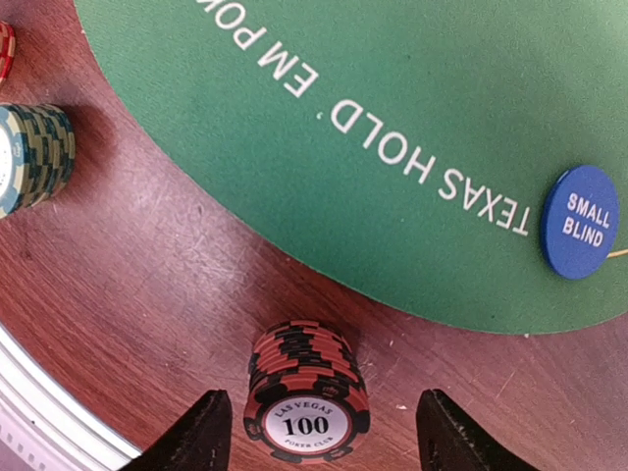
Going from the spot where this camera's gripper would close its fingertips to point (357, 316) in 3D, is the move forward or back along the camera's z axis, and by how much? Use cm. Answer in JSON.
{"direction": "forward", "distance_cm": 2.8}

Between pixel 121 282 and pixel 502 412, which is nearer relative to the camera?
pixel 121 282

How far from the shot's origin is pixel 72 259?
112mm

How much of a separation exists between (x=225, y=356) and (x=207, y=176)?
0.070 metres

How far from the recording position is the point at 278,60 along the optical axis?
0.097 metres

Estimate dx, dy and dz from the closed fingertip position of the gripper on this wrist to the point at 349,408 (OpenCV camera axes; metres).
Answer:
(0.008, -0.002, -0.003)

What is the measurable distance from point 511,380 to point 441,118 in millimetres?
123

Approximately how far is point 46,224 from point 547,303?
0.218 m

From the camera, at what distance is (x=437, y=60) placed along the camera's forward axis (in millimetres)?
98

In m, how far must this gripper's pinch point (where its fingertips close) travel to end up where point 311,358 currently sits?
0.017

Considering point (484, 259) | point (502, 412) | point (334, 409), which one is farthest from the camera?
point (502, 412)

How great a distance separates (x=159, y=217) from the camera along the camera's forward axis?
0.110 m

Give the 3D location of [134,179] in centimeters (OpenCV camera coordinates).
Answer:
(-6.6, -2.0, 10.7)

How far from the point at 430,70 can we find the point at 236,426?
0.540 ft

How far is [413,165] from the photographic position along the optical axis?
0.347 feet

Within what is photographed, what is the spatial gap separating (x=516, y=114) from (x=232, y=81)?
101mm

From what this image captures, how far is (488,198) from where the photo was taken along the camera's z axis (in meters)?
0.109

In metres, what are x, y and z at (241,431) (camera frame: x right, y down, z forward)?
(-0.035, 0.091, 0.132)

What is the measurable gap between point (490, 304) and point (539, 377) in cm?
6.3

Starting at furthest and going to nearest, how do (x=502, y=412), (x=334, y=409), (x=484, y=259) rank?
(x=502, y=412), (x=484, y=259), (x=334, y=409)

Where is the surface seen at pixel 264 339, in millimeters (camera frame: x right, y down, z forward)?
(-20, 38, 116)

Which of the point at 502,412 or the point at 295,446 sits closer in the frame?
the point at 295,446

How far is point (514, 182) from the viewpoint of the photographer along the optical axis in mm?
108

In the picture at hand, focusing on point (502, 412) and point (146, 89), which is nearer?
point (146, 89)

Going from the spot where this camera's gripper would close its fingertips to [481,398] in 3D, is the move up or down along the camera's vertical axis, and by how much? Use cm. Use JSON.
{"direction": "down", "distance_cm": 2.4}

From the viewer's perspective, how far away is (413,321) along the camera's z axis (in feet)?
0.397

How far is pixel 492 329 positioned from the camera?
12.1 centimetres
